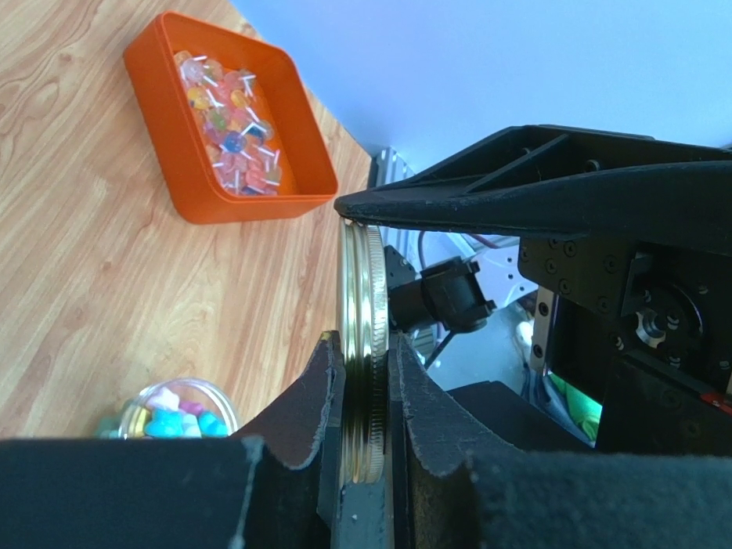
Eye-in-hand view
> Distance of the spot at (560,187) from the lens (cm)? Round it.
Approx. 14 centimetres.
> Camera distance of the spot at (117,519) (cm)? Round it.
Approx. 3 centimetres.
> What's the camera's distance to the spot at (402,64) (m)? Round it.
Approx. 0.72 metres.
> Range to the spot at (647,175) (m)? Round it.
Approx. 0.13 metres.
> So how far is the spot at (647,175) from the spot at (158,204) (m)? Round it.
Approx. 0.41 metres.
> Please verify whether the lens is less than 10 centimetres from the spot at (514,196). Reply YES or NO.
NO.
